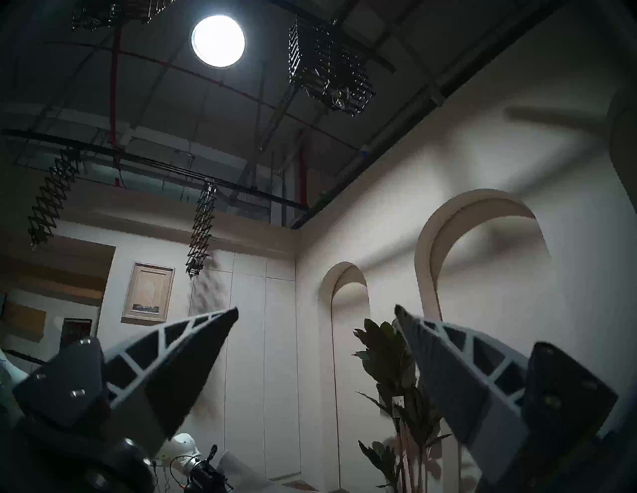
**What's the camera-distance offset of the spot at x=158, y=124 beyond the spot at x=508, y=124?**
about 2.61 meters

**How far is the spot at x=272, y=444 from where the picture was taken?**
about 2.20 meters

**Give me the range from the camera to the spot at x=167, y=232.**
about 2.48 meters

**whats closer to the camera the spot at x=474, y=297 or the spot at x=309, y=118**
the spot at x=474, y=297

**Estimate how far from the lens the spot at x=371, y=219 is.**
about 2.16 meters

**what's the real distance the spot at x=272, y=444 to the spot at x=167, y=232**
about 2.46 meters

